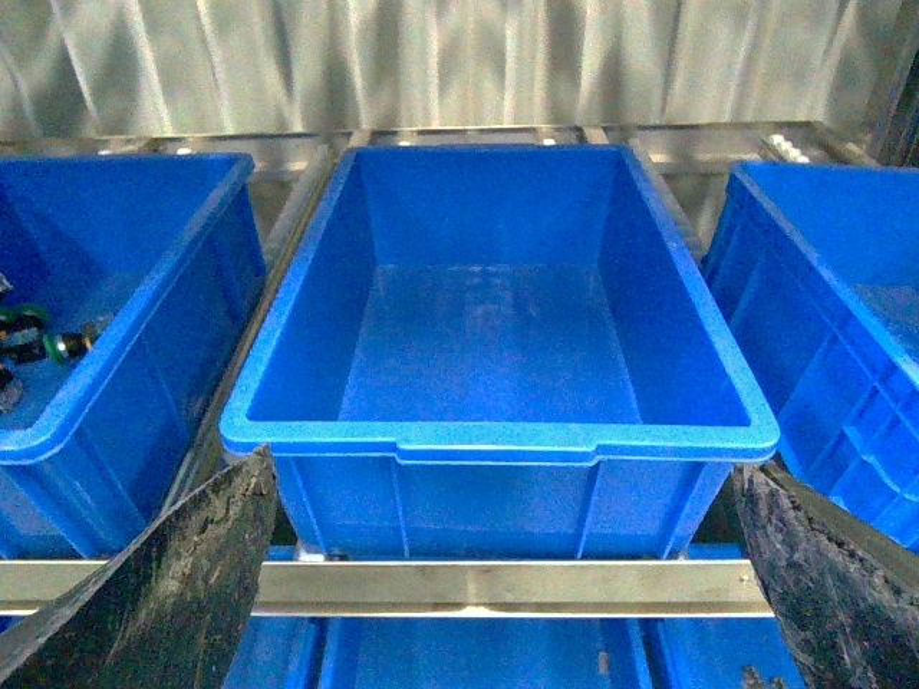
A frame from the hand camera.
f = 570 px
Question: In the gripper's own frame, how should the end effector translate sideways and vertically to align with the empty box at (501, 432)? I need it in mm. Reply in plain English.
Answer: You'd move 17 millimetres right and 149 millimetres down.

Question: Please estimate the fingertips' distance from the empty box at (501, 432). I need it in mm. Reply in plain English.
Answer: About 251 millimetres from the empty box at (501, 432).

